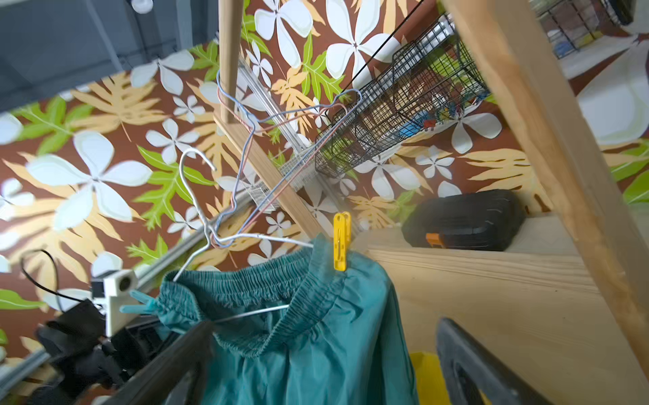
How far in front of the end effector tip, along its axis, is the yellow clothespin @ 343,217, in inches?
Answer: 6.0
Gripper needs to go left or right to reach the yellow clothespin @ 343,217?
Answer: right
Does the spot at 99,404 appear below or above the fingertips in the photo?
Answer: below
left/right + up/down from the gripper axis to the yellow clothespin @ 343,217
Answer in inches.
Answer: 0.8 to the right; 1.5 down
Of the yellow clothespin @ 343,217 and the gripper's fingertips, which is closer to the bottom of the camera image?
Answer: the gripper's fingertips
